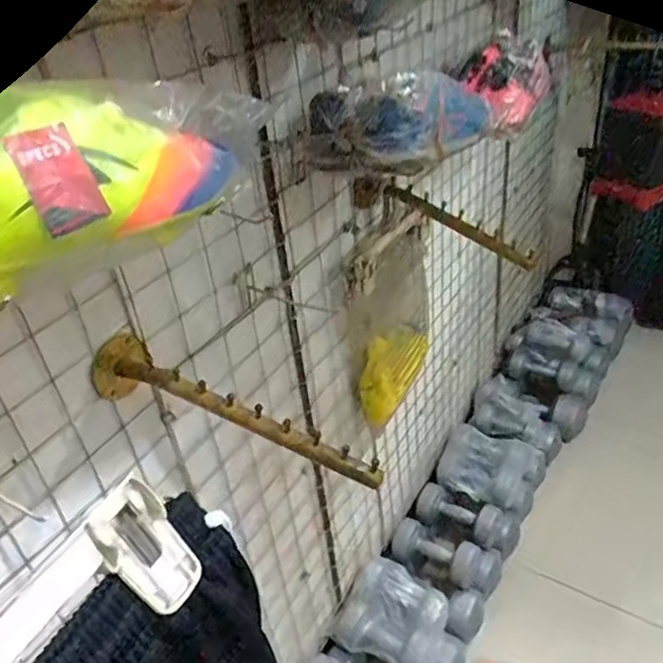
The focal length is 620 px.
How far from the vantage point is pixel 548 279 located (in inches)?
87.72

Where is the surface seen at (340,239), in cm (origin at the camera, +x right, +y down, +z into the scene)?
(1.3, -14.3, 95.8)

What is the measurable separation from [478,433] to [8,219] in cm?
148.9

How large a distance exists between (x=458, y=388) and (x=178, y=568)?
1.403 m

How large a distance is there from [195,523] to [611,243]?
1912mm

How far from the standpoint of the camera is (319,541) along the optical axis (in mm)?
1138

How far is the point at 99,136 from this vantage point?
36.4cm

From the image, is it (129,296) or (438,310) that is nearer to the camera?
(129,296)

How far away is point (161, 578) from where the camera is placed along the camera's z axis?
0.941 ft

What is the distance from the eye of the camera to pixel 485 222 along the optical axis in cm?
157.4

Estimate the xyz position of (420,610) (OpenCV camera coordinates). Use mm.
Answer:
(185, 581, 1280)

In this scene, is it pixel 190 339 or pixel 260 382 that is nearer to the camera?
pixel 190 339

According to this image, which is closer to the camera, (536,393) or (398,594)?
(398,594)

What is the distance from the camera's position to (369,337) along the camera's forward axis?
3.443 feet

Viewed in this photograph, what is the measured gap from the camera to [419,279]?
117.0 cm

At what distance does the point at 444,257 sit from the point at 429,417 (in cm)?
40.7

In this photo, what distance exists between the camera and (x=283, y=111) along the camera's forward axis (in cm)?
76.6

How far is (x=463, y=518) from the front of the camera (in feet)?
4.851

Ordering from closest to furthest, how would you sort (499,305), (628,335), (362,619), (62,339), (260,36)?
(62,339)
(260,36)
(362,619)
(499,305)
(628,335)

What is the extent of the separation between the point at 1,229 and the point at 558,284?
213.8 cm

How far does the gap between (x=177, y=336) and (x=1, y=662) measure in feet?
1.602

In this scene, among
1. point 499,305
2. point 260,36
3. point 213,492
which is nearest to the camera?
point 260,36

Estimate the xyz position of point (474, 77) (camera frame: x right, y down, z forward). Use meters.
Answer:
(0.235, -0.418, 1.013)
